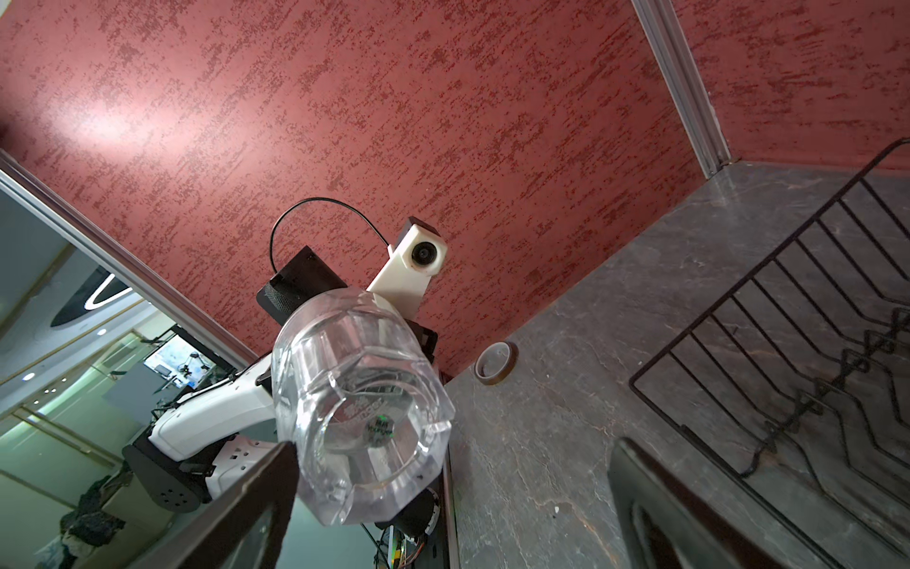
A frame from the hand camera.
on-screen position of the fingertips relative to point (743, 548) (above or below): above
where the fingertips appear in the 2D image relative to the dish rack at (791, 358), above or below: below
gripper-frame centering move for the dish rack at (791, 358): 36.4 cm to the right, 13.7 cm down
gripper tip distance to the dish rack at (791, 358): 43.7 cm
